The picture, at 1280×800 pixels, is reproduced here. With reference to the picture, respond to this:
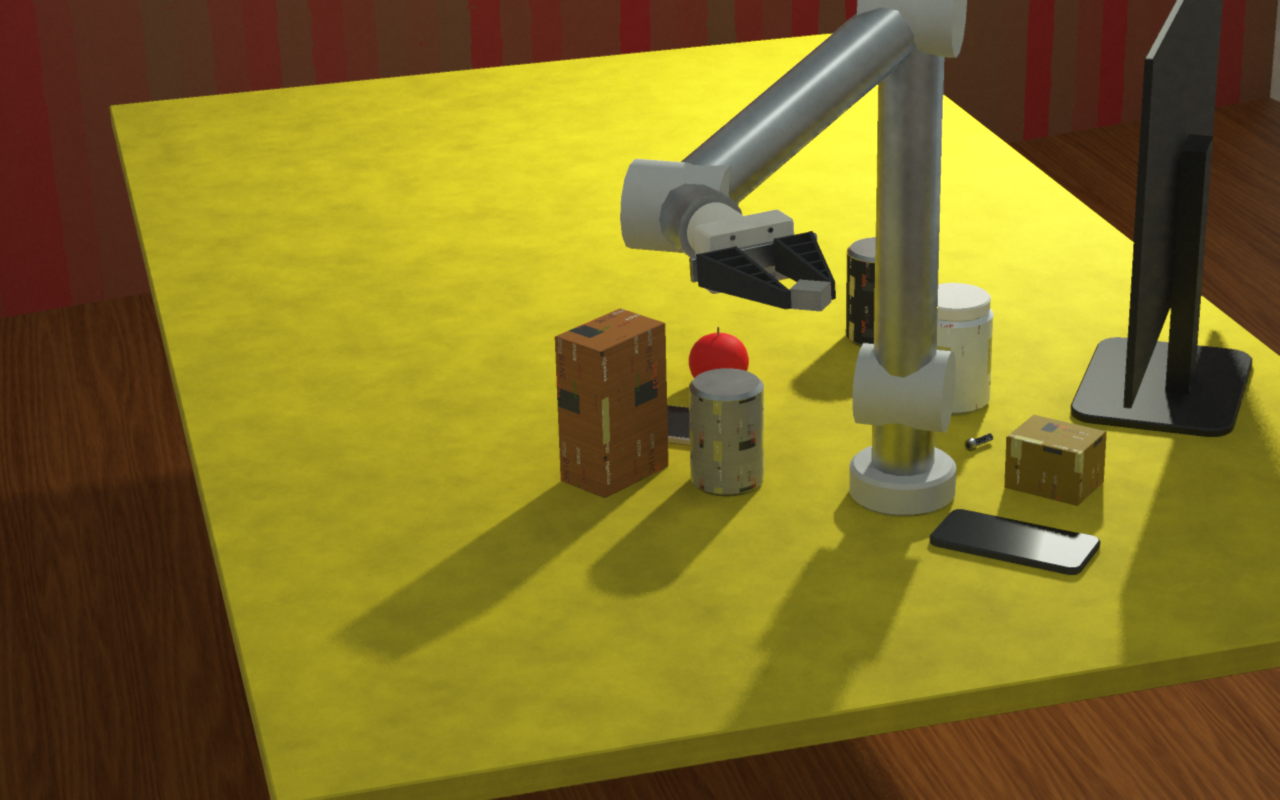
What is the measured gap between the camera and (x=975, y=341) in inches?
101.99

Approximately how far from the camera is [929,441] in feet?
7.927

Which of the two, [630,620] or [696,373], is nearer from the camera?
[630,620]

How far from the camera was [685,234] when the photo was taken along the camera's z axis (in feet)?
6.934

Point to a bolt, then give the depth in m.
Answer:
[977, 441], 2.547 m

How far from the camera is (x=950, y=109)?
3583 millimetres

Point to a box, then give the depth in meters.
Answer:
(1055, 459), 2.422 meters

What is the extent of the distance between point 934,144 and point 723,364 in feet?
1.523

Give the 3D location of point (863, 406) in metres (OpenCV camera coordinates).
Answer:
(0.215, 0.006, 2.391)

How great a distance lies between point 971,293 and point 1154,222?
0.269m

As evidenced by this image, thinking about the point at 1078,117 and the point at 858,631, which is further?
the point at 1078,117

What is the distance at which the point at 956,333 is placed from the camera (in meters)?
2.582

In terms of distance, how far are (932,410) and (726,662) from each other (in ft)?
1.182

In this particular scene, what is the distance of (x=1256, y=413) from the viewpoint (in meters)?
2.613

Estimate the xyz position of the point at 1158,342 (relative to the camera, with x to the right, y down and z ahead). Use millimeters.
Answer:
(578, -64, 2766)

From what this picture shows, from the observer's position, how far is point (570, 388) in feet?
8.036

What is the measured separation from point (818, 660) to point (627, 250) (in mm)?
1029

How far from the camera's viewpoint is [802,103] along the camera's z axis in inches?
86.16

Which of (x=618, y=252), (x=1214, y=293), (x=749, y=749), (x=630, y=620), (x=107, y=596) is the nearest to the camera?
(x=749, y=749)
